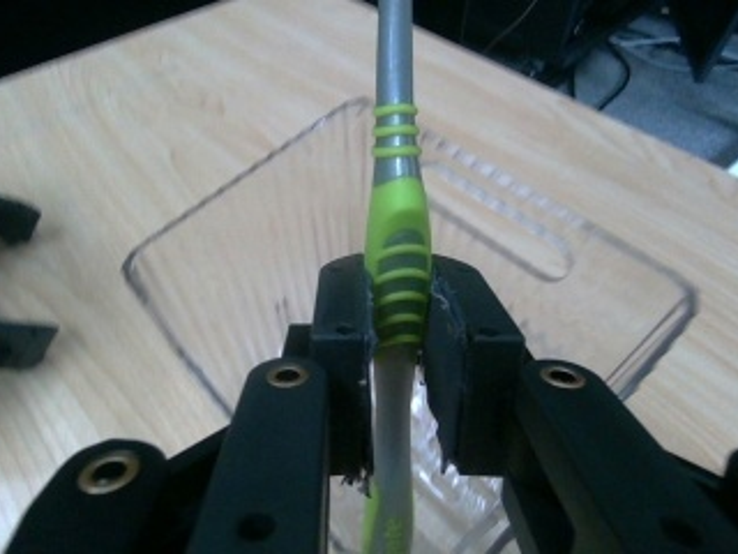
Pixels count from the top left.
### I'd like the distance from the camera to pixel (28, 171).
12.5 inches

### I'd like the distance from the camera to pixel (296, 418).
2.5 inches

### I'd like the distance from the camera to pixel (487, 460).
3.2 inches

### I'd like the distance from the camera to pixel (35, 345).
8.4 inches

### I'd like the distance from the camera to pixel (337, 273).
3.9 inches

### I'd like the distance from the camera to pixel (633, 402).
8.7 inches

